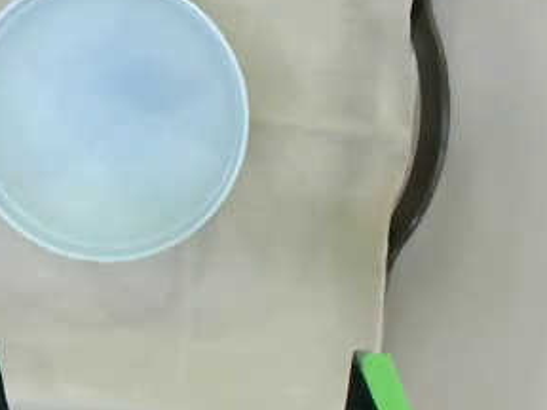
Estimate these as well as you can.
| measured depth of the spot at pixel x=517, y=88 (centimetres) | 32.2 |
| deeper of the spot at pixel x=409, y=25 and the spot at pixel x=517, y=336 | spot at pixel x=517, y=336 |
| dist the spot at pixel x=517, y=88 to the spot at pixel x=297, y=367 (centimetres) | 17.1 |
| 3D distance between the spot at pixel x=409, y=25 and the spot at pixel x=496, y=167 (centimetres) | 8.9 |
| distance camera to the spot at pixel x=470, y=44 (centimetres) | 31.5 |
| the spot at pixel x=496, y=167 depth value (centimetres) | 33.2 |
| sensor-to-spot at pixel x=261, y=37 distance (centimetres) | 30.0 |
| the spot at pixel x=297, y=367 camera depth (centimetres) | 32.8 |
